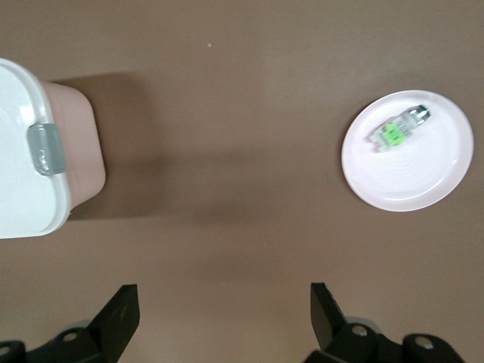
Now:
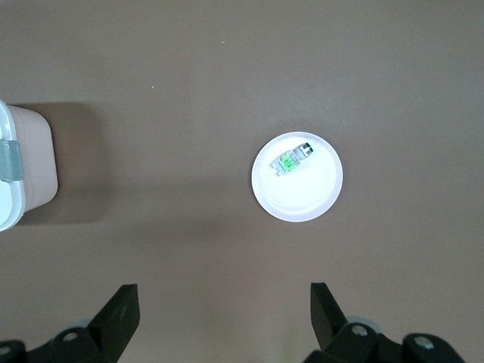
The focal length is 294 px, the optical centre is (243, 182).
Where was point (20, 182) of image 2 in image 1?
[63, 175]
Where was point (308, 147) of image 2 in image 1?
[423, 110]
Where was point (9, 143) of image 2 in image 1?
[45, 127]
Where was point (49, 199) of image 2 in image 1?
[97, 191]
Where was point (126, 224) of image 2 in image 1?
[185, 217]
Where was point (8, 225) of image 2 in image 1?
[55, 226]
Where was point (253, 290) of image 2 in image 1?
[341, 294]
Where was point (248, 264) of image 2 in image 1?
[335, 263]
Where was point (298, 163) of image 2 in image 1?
[409, 134]
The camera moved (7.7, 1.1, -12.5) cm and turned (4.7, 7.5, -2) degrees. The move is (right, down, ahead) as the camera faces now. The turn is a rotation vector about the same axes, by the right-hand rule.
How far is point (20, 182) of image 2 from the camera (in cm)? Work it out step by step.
Same point in image 1: (63, 175)
Lens distortion: small
Corrected for the turn = (63, 175) rotated by (-4.7, -7.5, 2) degrees = (5, 192)
Parallax in x = 5 - 20 = -15 px
Pixels from centre = 5 - 243 = -238 px
Depth = (focal length * move right - pixels from centre * move ahead) / parallax = (294 * 7.7 - (-238) * (-12.5)) / (-15) = (2263.8 - 2975) / (-15) = -711.2 / (-15) = 47.4 cm
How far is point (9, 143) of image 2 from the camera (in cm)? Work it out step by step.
Same point in image 1: (45, 127)
Lens distortion: small
Corrected for the turn = (45, 127) rotated by (-4.7, -7.5, 2) degrees = (-11, 139)
Parallax in x = -11 - 9 = -20 px
Pixels from centre = -11 - 243 = -254 px
Depth = (focal length * move right - pixels from centre * move ahead) / parallax = (294 * 7.7 - (-254) * (-12.5)) / (-20) = (2263.8 - 3175) / (-20) = -911.2 / (-20) = 45.6 cm
